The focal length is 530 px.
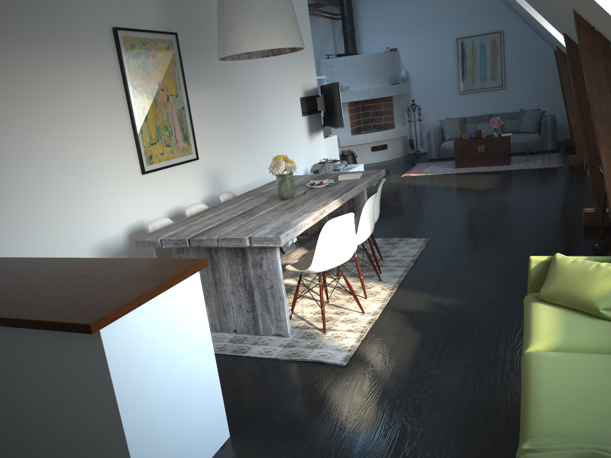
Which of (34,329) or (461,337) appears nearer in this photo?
(34,329)

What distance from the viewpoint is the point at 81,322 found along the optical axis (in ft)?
6.06

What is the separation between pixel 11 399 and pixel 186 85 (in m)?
3.52

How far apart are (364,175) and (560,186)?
3437 millimetres

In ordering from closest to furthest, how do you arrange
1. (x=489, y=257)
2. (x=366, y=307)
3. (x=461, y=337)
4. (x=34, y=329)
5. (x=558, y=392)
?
1. (x=558, y=392)
2. (x=34, y=329)
3. (x=461, y=337)
4. (x=366, y=307)
5. (x=489, y=257)

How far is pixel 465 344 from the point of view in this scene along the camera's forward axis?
322 centimetres

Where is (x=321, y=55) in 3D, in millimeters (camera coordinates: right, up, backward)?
(373, 4084, -12468)

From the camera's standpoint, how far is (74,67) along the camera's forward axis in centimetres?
386

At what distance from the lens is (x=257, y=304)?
12.0 ft

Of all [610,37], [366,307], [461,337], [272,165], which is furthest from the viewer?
[272,165]

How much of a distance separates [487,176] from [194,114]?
16.7 ft

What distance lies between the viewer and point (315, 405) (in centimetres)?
280

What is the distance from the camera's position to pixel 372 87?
449 inches

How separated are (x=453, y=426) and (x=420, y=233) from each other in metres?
3.41

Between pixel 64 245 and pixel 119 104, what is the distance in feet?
4.10

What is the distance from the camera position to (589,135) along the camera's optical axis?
4981 millimetres

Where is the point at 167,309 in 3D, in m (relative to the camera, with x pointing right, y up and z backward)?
(-0.58, -0.34, -2.22)

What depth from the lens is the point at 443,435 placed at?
2.43 meters

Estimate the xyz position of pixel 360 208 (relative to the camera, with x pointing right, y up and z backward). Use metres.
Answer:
(0.55, 0.20, -5.26)

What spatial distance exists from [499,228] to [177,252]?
11.2 ft

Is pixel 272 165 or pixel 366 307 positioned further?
pixel 272 165

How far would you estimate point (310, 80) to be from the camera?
25.3 feet

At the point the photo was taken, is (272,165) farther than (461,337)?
Yes
